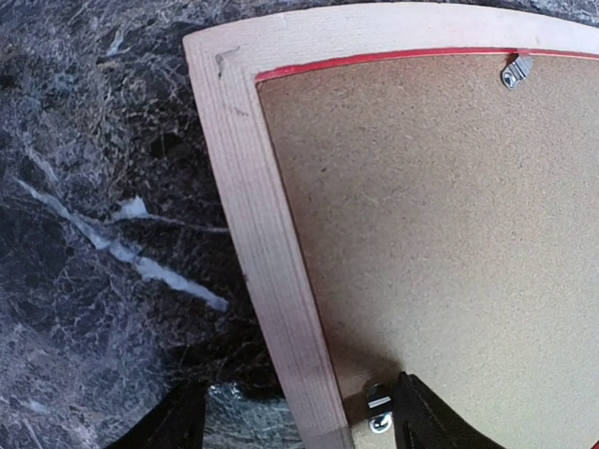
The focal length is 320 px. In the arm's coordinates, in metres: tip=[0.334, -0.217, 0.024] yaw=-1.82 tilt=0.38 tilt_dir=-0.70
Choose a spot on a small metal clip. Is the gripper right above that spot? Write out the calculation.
Small metal clip: at (517, 70)
Where the gripper would land: (299, 395)
Gap right in the image ~ 0.087 m
Gap up in the image ~ 0.112 m
Image right, in the arm's axes = (cos(yaw), sin(yaw)) = (cos(-1.82), sin(-1.82)) = (-0.247, -0.969)
Image up, in the arm's axes = (-sin(yaw), cos(yaw)) = (0.969, -0.247)
Move = gap right * image right + gap up * image up = 0.087 * (-0.247, -0.969) + 0.112 * (0.969, -0.247) = (0.087, -0.112) m
New position = tip + move = (0.334, -0.217) + (0.087, -0.112) = (0.421, -0.329) m
Distance to move = sqrt(0.087**2 + (-0.112)**2) = 0.142 m
Lined up (within 0.02 m)? 0.142 >= 0.02, so no
